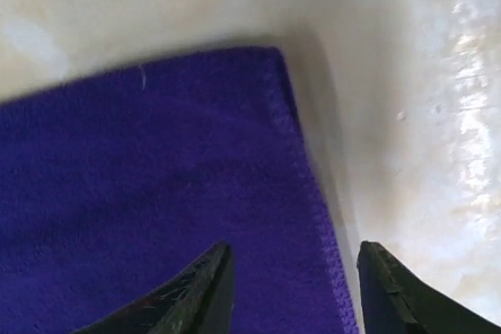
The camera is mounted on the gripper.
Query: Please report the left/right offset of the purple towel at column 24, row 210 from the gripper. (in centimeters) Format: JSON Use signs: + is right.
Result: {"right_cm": -10.8}
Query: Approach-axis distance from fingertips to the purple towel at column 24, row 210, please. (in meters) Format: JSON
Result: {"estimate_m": 0.034}
